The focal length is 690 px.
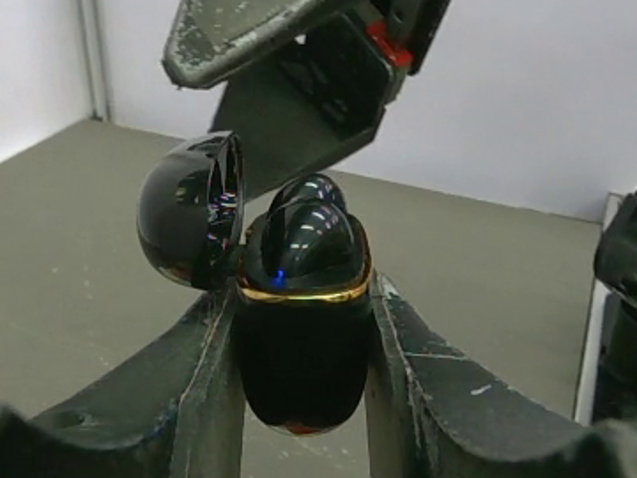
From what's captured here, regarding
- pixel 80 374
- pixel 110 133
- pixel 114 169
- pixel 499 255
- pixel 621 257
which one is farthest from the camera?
pixel 110 133

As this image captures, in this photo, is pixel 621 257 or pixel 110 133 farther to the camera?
pixel 110 133

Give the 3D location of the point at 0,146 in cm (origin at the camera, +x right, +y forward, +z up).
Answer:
(-41.7, 88.9, 12.2)

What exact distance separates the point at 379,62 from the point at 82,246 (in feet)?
1.74

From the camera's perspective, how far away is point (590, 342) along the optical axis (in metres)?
0.59

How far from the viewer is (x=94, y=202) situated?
0.78 m

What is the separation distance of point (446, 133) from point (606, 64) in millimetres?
192

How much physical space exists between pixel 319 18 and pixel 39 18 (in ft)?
2.80

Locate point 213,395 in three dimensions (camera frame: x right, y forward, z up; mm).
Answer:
(-13, 89, -20)

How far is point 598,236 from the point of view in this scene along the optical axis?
74.0 cm

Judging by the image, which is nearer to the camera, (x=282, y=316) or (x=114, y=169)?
(x=282, y=316)

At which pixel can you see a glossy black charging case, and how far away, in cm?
(299, 331), 10.6 cm

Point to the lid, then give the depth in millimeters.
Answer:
[188, 211], 110 millimeters

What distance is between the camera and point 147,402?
0.266ft

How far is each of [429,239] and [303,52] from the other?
0.47 m

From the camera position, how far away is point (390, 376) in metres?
0.09

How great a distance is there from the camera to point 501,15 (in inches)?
29.42

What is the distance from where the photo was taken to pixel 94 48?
3.245ft

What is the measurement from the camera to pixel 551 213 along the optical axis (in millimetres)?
837
